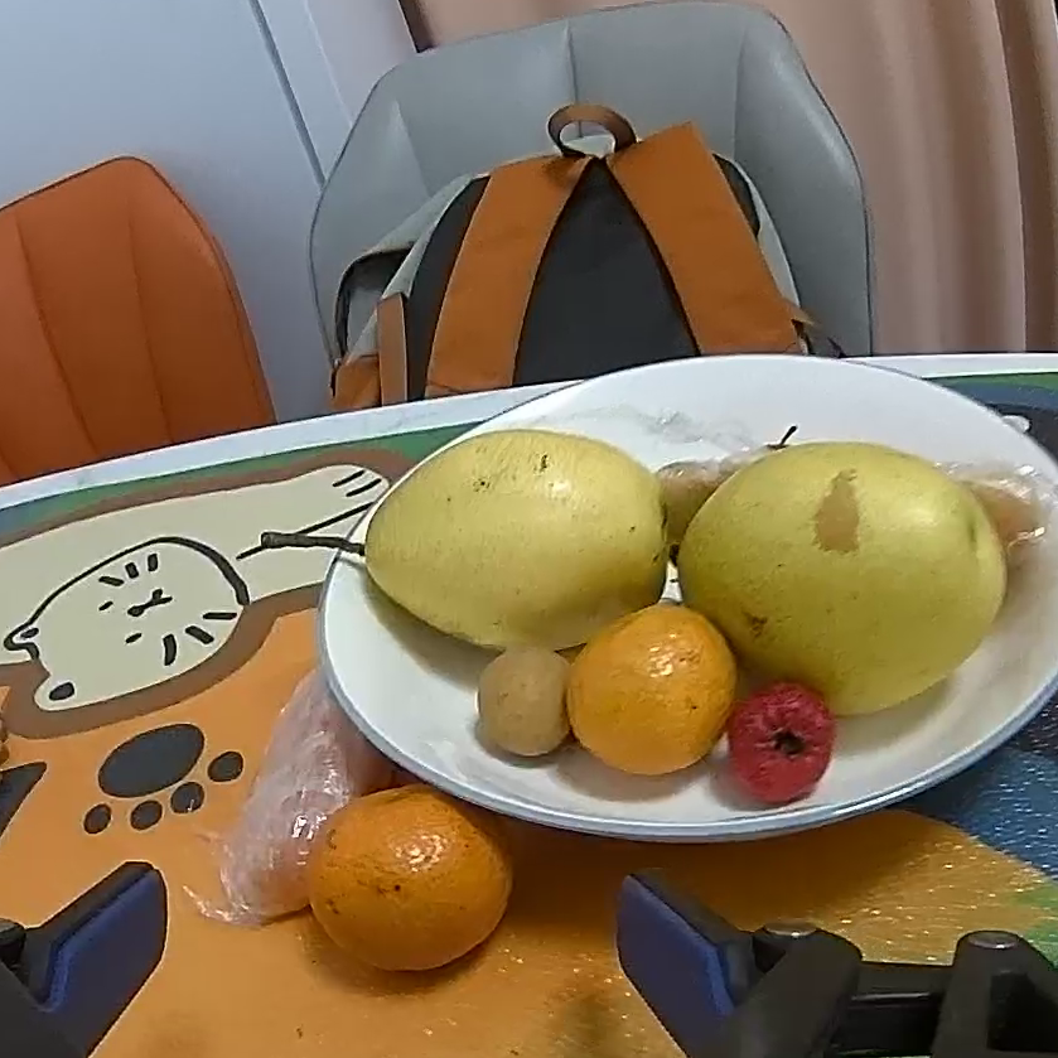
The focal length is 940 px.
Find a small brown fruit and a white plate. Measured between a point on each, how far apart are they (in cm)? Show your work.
Small brown fruit: pixel (523, 701), depth ≈ 21.9 cm
White plate: pixel (988, 734), depth ≈ 14.9 cm
Offset in the image plane ≈ 8.0 cm
Depth offset = 21.9 − 14.9 = 7.0 cm
Straight-line distance = √(offset in the image plane² + depth offset²) = √(8.0² + 7.0²) = 10.6 cm
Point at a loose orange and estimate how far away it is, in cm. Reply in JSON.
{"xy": [410, 878], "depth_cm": 18.0}
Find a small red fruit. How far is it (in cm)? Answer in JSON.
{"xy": [779, 743], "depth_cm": 18.7}
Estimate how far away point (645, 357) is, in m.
0.57
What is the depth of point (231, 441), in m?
0.48
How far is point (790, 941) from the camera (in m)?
0.09
